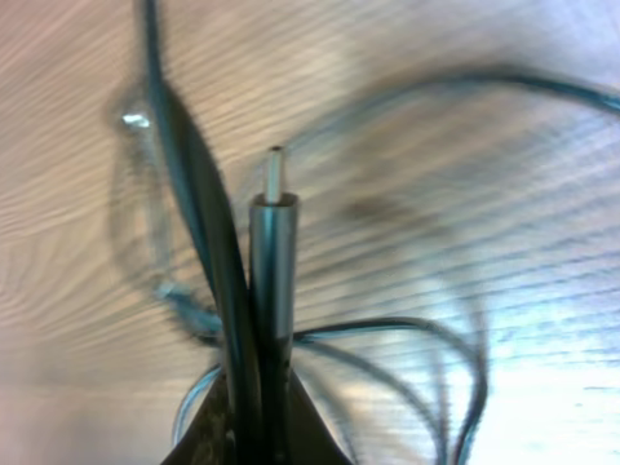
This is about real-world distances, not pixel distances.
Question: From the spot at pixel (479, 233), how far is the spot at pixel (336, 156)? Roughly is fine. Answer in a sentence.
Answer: A string stretched from the spot at pixel (479, 233) to the spot at pixel (336, 156) would measure 7 centimetres.

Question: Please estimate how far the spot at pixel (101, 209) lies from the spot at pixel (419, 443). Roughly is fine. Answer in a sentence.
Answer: distance from the spot at pixel (101, 209) to the spot at pixel (419, 443) is roughly 23 centimetres

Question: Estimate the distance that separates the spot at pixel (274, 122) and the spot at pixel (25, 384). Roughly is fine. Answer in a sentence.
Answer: A string stretched from the spot at pixel (274, 122) to the spot at pixel (25, 384) would measure 35 centimetres.

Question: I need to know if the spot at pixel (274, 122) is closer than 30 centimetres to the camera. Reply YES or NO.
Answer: YES

